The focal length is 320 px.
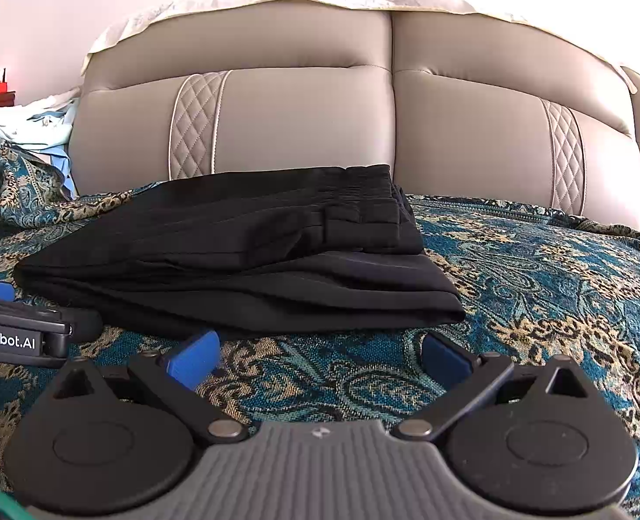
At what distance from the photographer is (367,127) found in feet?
1.610

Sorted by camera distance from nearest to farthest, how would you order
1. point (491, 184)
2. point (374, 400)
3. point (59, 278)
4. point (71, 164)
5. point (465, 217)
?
1. point (374, 400)
2. point (59, 278)
3. point (465, 217)
4. point (491, 184)
5. point (71, 164)

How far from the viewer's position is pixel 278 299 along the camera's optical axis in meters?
0.166

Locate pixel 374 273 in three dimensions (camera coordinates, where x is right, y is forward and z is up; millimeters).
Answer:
(30, 181, -7)

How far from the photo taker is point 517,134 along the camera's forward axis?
460 mm

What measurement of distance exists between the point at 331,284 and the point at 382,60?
0.514m

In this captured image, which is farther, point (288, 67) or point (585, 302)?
point (288, 67)

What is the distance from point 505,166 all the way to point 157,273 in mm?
528

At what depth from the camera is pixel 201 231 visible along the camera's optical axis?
19.6 cm

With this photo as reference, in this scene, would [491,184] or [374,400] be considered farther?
[491,184]

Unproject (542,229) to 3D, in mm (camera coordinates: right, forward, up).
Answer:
(296, 360, 39)

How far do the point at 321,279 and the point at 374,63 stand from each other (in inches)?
19.73

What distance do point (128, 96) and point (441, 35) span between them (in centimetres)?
61.6

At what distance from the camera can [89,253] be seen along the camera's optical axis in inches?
7.12

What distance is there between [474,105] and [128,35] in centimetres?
71.3

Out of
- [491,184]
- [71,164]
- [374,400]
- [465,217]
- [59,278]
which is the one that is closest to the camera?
[374,400]

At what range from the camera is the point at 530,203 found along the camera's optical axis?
0.473 metres

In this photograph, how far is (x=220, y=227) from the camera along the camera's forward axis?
7.85 inches

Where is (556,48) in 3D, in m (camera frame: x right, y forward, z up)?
(0.502, 0.441, 0.446)

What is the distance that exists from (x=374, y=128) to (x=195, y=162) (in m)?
0.299

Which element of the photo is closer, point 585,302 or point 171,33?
point 585,302

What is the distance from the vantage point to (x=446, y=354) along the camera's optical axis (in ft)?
0.346

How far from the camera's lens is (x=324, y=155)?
494 mm
